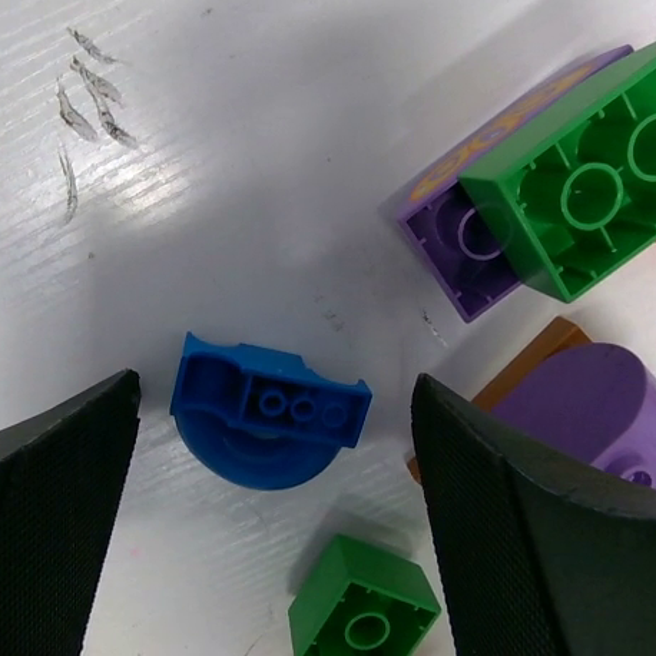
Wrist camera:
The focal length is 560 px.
Input: How must the blue lego at pixel <259, 418> translate in the camera frame (left/right, up/down, forward/back) to arrive where the purple brick at pixel <437, 218> is? Give it in inches. Count left and down and forward as positive. Return JSON.
Output: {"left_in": -1.6, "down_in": -1.9, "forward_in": -0.5}
Input: Would you say the blue lego at pixel <259, 418> is narrower than 3 inches? Return JSON.
Output: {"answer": true}
